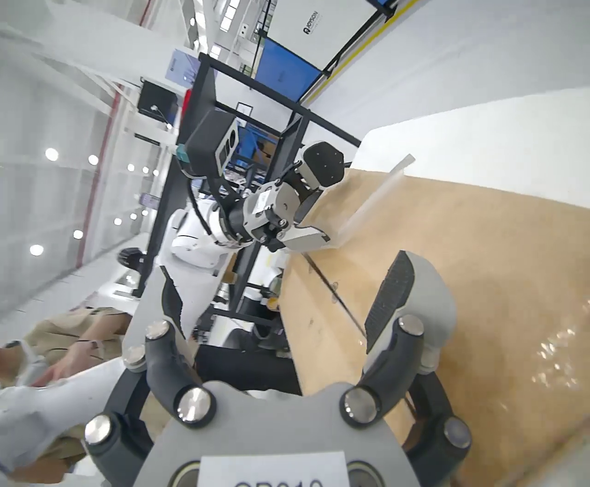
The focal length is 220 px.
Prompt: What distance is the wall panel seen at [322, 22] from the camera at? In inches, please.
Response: 96.6 inches from the camera.

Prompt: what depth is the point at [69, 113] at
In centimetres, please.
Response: 351.9 centimetres or so.

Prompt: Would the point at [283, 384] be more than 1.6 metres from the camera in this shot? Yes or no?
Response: no

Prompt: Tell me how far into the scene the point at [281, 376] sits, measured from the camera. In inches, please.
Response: Close to 36.0 inches.

